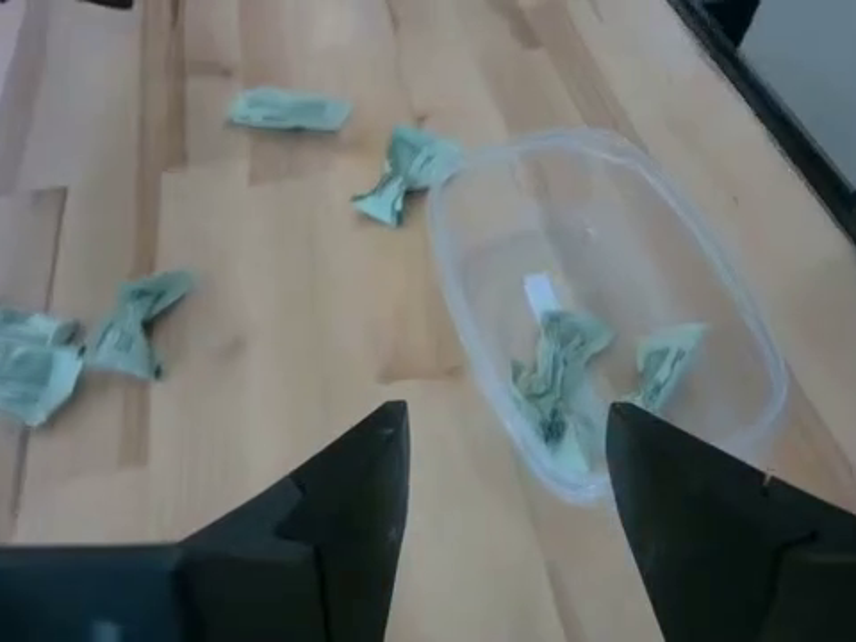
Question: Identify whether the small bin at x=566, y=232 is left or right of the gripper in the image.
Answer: right

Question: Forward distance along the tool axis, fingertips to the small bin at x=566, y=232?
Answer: around 174mm

